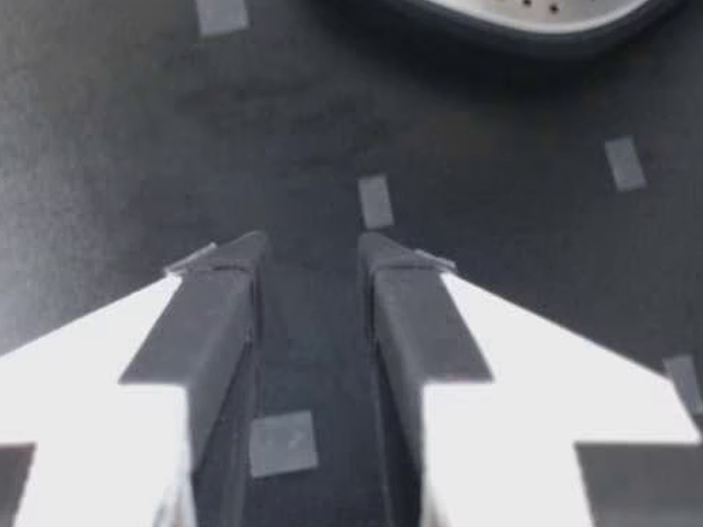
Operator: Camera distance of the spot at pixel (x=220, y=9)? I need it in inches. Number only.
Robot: 13.7
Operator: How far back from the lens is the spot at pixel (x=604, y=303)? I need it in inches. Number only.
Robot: 12.3
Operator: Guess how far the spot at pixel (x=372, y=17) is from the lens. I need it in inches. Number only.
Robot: 13.6
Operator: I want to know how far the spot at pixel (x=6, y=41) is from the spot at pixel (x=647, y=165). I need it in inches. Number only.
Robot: 9.8
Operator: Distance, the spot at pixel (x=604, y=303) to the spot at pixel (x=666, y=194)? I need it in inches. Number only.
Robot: 1.8
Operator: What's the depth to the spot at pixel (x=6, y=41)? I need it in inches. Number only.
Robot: 13.8
